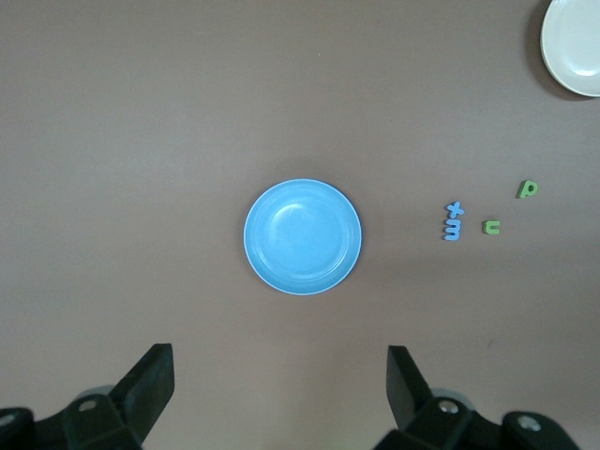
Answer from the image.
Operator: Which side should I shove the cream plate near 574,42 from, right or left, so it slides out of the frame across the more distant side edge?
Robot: Right
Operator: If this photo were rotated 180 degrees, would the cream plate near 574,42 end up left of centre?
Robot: Yes
